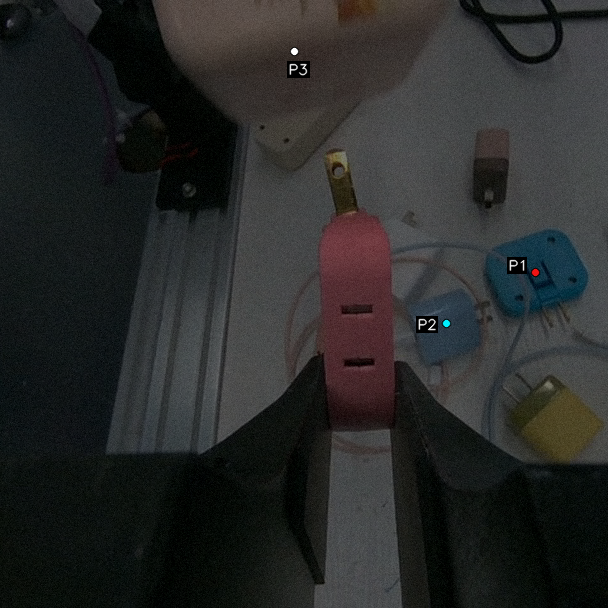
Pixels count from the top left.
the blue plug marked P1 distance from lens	36 centimetres
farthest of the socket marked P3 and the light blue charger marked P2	the light blue charger
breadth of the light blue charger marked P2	5 centimetres
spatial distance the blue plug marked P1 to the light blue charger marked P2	8 centimetres
